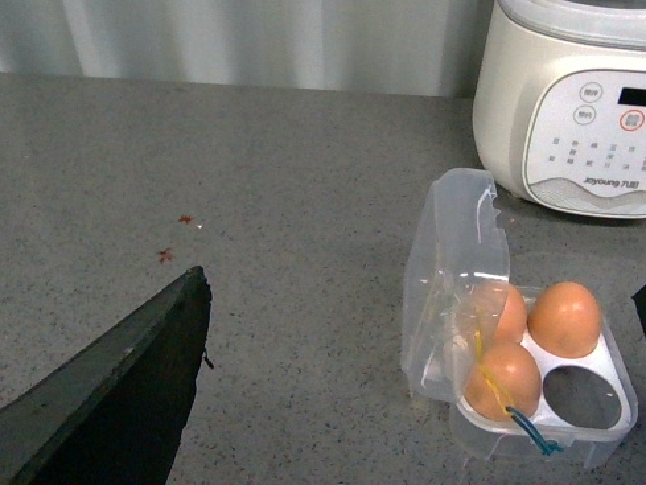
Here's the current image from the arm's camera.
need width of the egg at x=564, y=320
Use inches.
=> My estimate is 1.6 inches.
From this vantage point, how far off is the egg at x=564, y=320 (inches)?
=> Around 12.4 inches.
